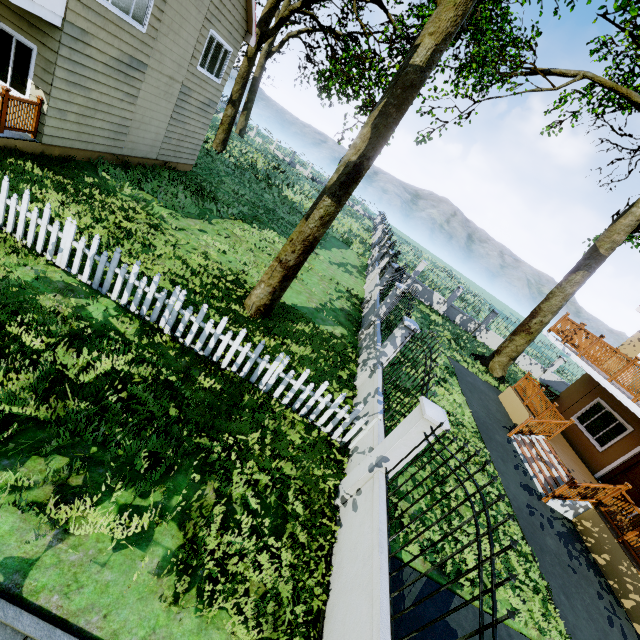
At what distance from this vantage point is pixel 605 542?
889cm

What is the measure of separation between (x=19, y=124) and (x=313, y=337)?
9.35 m

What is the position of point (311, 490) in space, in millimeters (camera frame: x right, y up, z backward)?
(-142, -2845, -5340)

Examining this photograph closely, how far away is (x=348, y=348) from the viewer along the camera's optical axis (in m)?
10.5

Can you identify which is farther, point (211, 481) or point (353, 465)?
point (353, 465)

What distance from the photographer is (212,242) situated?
34.6 ft

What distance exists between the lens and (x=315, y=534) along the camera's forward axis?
4.85 meters

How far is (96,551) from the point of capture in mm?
3447

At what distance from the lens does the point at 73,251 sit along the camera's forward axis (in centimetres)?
653

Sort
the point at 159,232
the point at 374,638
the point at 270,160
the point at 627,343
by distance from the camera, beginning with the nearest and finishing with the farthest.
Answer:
the point at 374,638 → the point at 159,232 → the point at 627,343 → the point at 270,160

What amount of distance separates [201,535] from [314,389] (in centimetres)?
367

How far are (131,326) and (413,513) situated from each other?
649 centimetres

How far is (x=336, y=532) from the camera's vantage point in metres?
5.11

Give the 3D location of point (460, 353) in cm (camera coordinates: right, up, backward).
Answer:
(772, -184, -1759)

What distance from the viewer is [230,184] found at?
1834 cm

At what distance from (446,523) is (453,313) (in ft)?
62.5

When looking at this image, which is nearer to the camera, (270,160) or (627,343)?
(627,343)

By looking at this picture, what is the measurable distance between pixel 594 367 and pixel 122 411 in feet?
51.2

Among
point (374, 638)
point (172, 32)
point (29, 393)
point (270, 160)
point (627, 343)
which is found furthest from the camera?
point (270, 160)

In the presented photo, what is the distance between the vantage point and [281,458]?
5.49 metres

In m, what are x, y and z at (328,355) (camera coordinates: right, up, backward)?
(0.24, -1.00, -8.98)

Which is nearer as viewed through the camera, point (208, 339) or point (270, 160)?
point (208, 339)

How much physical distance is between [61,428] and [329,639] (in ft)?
13.6
